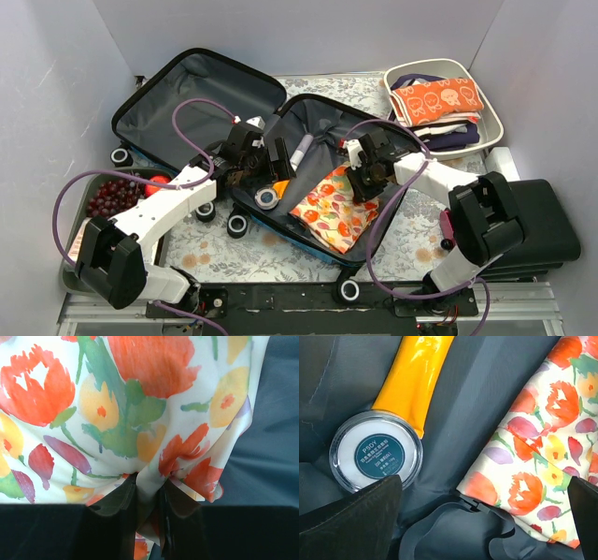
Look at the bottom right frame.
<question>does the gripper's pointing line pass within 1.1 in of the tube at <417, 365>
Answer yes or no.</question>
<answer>no</answer>
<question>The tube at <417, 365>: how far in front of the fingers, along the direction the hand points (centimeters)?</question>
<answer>About 10.6 cm along the axis.</answer>
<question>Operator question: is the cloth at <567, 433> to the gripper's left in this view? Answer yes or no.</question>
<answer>no</answer>
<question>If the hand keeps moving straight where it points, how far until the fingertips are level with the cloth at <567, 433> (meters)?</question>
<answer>Around 0.114 m to go.</answer>
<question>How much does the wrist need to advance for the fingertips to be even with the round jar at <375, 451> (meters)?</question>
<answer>I'd say 0.048 m.</answer>
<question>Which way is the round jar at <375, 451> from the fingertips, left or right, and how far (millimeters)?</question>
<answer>79 mm left to line up with the round jar at <375, 451>.</answer>
